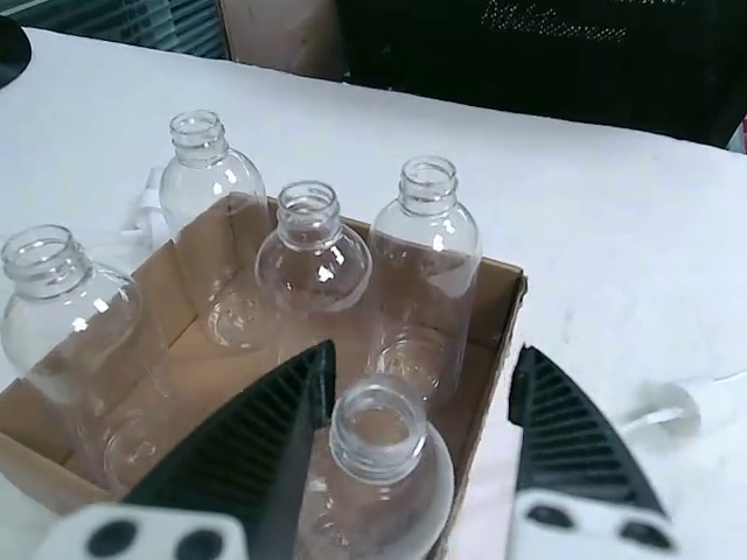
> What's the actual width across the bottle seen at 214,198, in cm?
4
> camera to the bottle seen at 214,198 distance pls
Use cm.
20
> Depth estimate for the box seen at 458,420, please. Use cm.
24
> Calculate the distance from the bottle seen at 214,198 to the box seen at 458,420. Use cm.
14
